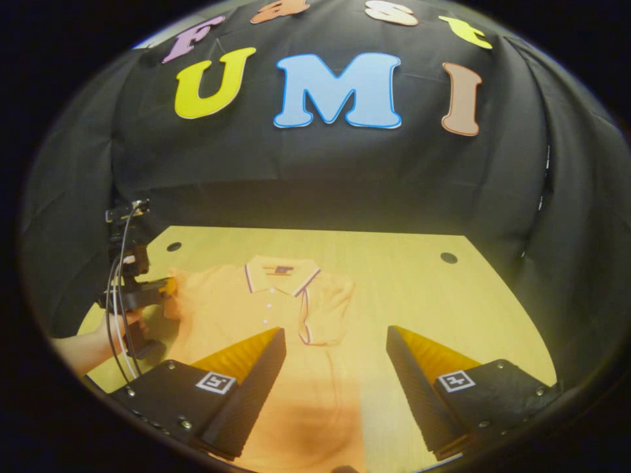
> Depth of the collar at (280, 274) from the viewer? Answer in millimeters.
455
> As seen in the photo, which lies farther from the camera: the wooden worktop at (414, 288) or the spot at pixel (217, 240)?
spot at pixel (217, 240)
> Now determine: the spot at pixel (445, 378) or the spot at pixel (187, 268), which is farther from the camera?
spot at pixel (187, 268)
